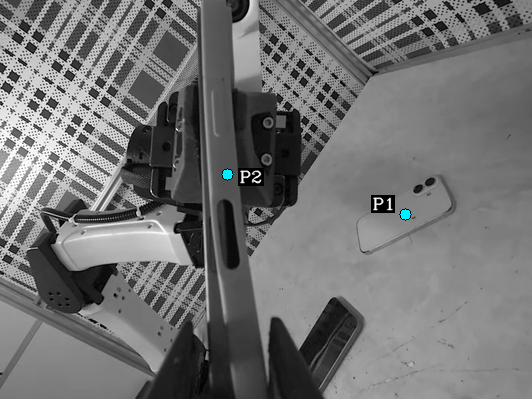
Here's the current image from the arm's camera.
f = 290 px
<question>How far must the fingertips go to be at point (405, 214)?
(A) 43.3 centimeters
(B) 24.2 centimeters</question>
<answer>(A)</answer>
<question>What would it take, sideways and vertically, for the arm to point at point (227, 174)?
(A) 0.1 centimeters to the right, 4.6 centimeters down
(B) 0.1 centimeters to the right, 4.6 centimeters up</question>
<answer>(B)</answer>
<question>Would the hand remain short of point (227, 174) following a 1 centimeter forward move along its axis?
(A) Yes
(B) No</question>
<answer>(A)</answer>
